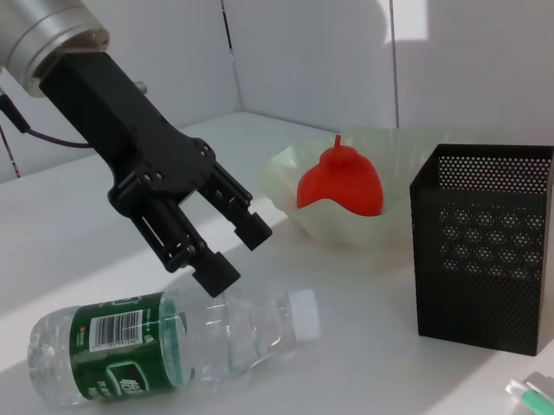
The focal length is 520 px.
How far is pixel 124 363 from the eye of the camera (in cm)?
31.3

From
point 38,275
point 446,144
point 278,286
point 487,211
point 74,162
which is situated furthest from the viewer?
point 74,162

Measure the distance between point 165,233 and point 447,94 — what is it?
410 mm

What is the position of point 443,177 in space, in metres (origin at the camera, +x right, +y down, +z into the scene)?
(0.112, -0.022, 0.367)

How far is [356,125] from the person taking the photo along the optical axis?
74.7 cm

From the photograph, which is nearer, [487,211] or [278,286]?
[487,211]

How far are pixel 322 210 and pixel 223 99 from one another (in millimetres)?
606

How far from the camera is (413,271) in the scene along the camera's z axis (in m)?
0.424

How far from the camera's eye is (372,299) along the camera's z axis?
39.7 centimetres

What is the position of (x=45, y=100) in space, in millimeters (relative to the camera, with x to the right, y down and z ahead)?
(-366, -167, 816)

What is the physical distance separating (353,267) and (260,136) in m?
0.433

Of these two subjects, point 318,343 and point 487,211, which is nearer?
point 487,211

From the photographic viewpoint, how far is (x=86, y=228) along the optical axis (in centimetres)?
60.1

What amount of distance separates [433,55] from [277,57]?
1.044 ft

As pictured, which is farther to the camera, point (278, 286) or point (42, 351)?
point (278, 286)

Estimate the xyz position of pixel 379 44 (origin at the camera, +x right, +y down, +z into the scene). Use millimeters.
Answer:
(120, -204, 652)

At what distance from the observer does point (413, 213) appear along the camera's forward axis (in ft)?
1.029

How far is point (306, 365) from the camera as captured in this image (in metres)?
0.343

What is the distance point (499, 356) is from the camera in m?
0.325

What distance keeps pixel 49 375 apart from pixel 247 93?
2.386ft

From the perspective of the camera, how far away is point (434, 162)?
34.9 centimetres

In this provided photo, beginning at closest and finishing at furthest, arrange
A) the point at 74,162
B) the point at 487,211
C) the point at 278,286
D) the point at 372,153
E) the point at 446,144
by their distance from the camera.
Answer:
the point at 487,211 → the point at 446,144 → the point at 278,286 → the point at 372,153 → the point at 74,162

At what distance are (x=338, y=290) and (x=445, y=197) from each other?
5.65 inches
